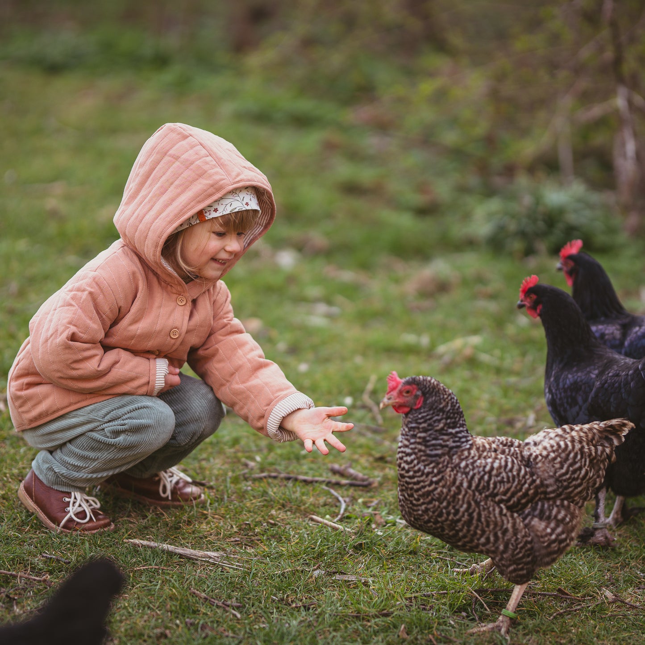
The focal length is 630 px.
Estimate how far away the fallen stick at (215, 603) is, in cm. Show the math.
Endpoints: (190, 589), (241, 616)
True size ≈ 21.1 cm
Size in pixels = √((241 − 190)² + (616 − 589)²) = 58 px
Distance from the camera = focal length × true size / size in pixels = 630 × 21.1 / 58 = 229.2 cm
